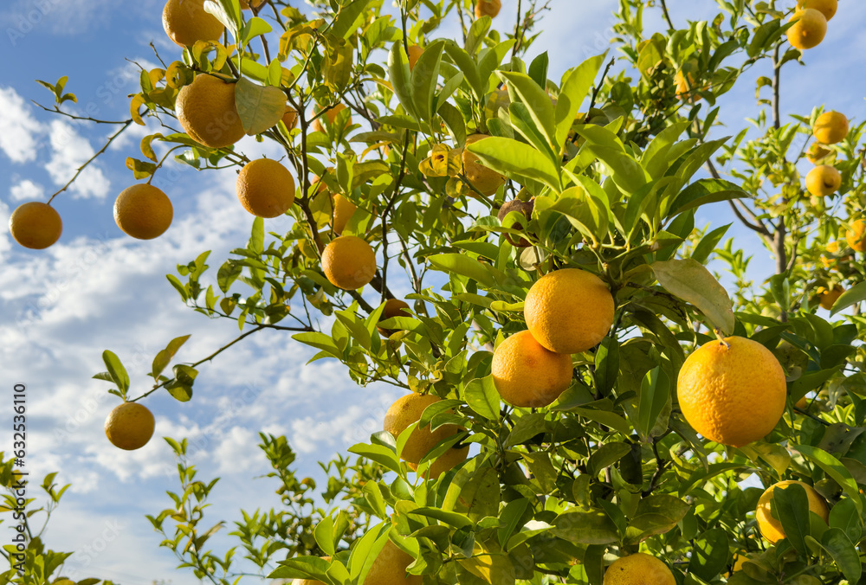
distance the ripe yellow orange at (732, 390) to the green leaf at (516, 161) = 220 mm
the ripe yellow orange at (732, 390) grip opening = 75 mm
